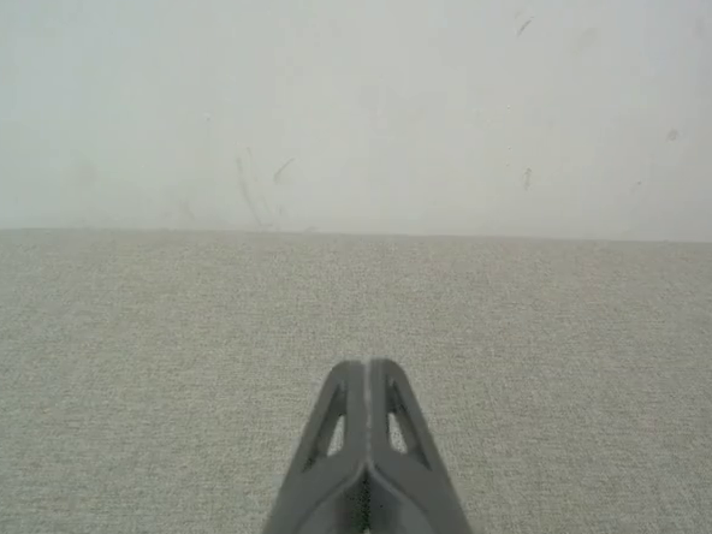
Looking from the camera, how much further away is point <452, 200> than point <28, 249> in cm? About 16.0 centimeters
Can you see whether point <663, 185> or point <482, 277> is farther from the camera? Point <663, 185>
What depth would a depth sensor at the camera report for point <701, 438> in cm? About 24.2 centimeters
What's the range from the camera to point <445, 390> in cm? About 27.0 centimeters
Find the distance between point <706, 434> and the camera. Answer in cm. About 24.5 centimeters
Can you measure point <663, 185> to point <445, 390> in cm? About 41.4 centimeters
